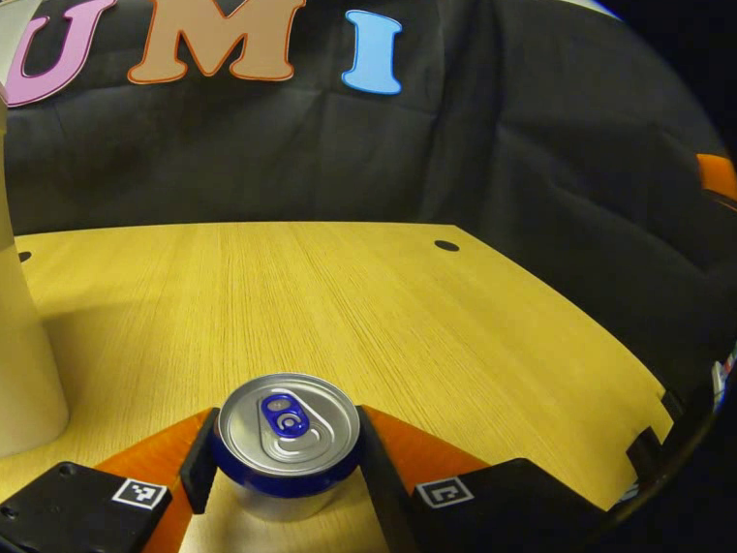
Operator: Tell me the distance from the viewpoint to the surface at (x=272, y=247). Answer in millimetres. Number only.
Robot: 457
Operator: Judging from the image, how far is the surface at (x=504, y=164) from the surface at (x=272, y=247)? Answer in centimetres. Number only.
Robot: 61.3
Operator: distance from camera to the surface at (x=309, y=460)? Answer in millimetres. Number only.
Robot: 100
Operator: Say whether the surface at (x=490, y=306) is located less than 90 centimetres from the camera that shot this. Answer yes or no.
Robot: yes
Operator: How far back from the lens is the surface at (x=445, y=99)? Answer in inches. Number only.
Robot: 24.5
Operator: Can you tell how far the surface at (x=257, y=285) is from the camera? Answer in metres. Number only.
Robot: 0.350
